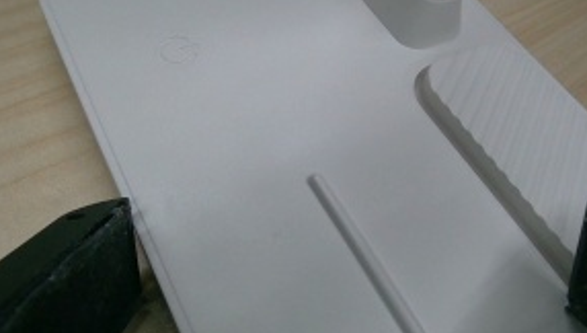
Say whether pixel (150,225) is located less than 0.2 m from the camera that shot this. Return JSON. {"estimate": true}
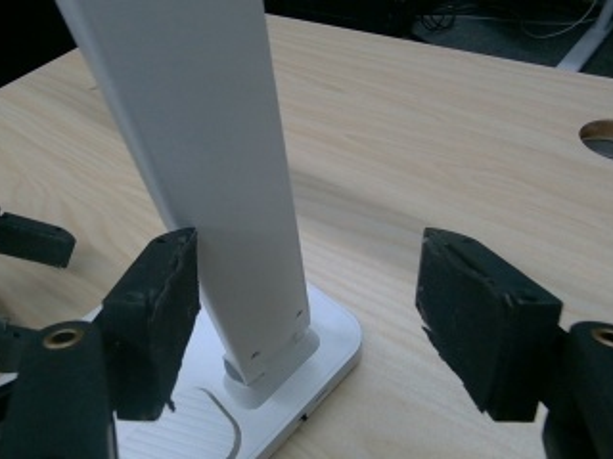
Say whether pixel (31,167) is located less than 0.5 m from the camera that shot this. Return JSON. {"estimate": true}
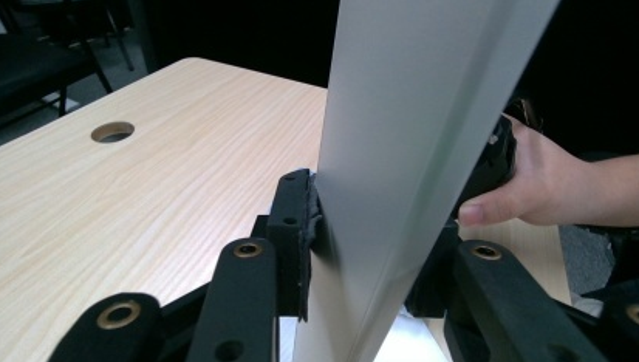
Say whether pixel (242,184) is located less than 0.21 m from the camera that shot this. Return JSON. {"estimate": false}
